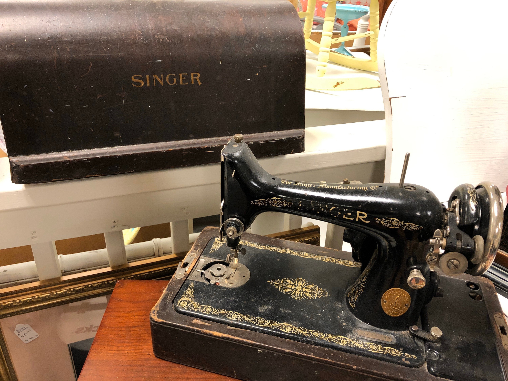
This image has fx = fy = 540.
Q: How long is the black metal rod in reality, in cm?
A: 4.6
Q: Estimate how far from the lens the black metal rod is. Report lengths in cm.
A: 68.5
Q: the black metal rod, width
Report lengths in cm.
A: 0.5
